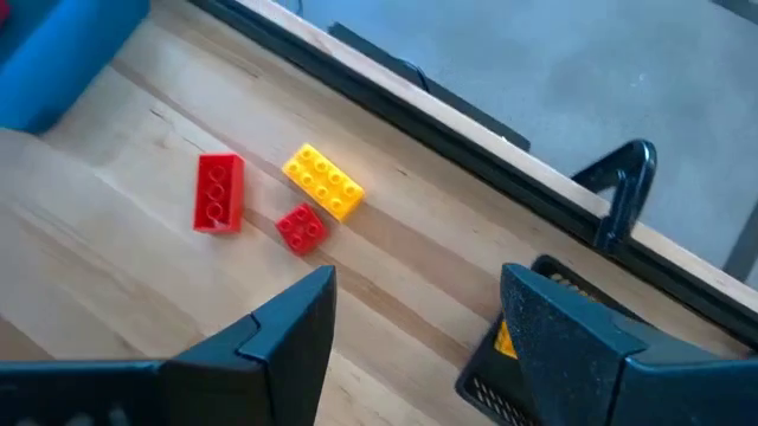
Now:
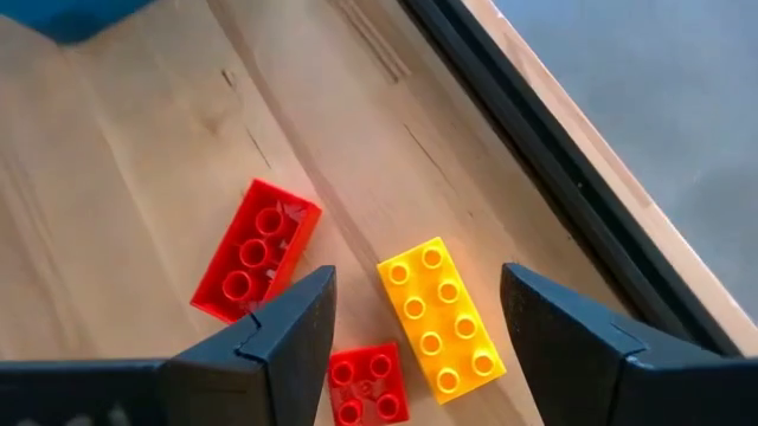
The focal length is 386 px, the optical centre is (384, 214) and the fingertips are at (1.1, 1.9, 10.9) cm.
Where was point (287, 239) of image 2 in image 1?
[230, 179]
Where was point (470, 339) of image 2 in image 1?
[340, 182]
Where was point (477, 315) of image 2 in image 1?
[339, 170]
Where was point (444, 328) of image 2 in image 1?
[325, 182]
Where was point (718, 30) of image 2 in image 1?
out of view
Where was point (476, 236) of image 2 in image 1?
[329, 138]
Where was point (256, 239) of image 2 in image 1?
[214, 184]
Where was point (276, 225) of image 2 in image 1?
[221, 174]
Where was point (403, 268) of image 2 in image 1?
[294, 164]
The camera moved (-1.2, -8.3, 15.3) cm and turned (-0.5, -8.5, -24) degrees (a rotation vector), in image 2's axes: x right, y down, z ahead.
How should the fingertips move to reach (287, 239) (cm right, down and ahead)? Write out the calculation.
Same point in image 1: (230, 179)
Lens distortion: small
Corrected for the turn = (230, 179) rotated by (0.5, 8.5, 24) degrees = (318, 132)
Disparity in y = 132 − 239 = -107 px
Pixels from centre = 132 − 214 = -82 px
Depth = (focal length × move down − pixels from centre × move ahead) / disparity = (386 × (-8.3) − (-82) × 15.3) / (-107) = (-3203.8 − (-1254.6)) / (-107) = -1949.2 / (-107) = 18.2 cm
Right of the camera = (x − centre x) × depth / focal length = (287 − 384) × 18.2 / 386 = -4.6 cm
Down from the camera = (y − centre y) × depth / focal length = (239 − 214) × 18.2 / 386 = 1.2 cm
From the fingertips = (right, down, depth) − fingertips = (-4.6, 1.2, 18.2) − (1.1, 1.9, 10.9) = (-5.7, -0.7, 7.3) cm
If I closed now, would that point be between the fingertips? no
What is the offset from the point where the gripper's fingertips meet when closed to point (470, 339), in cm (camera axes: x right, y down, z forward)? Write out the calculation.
Same point in image 1: (340, 182)
Lens distortion: small
Corrected for the turn = (340, 182) rotated by (0.5, 8.5, 24) degrees = (413, 176)
Disparity in y = 176 − 339 = -163 px
Pixels from centre = 176 − 214 = -38 px
Depth = (focal length × move down − pixels from centre × move ahead) / disparity = (386 × (-8.3) − (-38) × 15.3) / (-163) = (-3203.8 − (-581.4)) / (-163) = -2622.4 / (-163) = 16.1 cm
Right of the camera = (x − centre x) × depth / focal length = (470 − 384) × 16.1 / 386 = 3.6 cm
Down from the camera = (y − centre y) × depth / focal length = (339 − 214) × 16.1 / 386 = 5.2 cm
From the fingertips = (right, down, depth) − fingertips = (3.6, 5.2, 16.1) − (1.1, 1.9, 10.9) = (2.5, 3.3, 5.2) cm
If I closed now, would that point be between the fingertips? no
